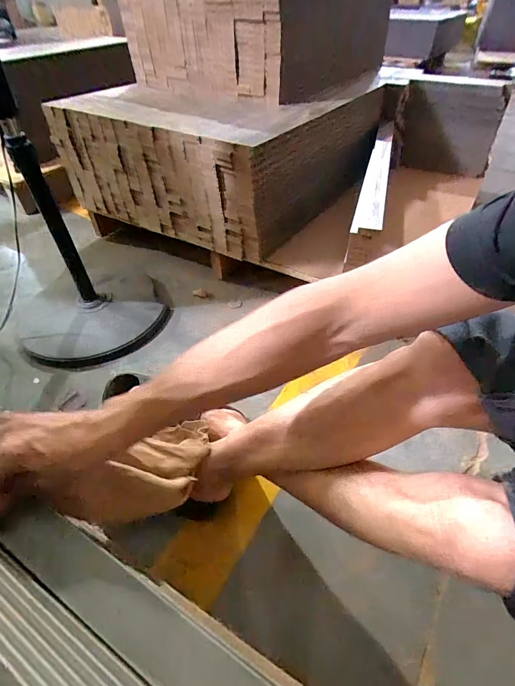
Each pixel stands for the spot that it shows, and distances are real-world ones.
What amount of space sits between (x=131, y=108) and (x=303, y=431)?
820 mm

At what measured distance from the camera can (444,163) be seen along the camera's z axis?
1.295m

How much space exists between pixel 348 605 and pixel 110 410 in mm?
439

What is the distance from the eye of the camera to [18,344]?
814 millimetres

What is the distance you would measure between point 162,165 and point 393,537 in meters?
0.842

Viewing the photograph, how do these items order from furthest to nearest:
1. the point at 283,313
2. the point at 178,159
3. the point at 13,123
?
the point at 178,159 > the point at 13,123 > the point at 283,313

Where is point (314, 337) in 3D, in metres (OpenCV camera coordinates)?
(0.046, -0.004, 0.285)

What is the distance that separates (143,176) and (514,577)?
966 mm

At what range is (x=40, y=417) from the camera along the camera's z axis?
336 mm

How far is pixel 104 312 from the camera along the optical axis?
86.0cm

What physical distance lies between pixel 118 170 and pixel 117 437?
0.807 meters

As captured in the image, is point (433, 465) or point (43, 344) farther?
point (43, 344)

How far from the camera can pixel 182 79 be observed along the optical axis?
921 mm

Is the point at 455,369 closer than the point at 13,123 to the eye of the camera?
Yes

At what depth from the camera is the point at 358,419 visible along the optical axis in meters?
0.388

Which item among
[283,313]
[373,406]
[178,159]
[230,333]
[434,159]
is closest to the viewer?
[283,313]

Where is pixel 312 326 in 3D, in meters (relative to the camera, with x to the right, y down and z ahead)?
(0.044, -0.013, 0.281)

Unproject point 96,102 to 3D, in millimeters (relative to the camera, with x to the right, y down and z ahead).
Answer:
(-373, -558, 815)

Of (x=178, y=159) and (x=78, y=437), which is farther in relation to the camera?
(x=178, y=159)

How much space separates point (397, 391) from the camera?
355mm

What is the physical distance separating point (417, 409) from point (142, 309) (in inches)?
28.68

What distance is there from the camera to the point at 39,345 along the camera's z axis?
0.806m

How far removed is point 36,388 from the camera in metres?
0.769
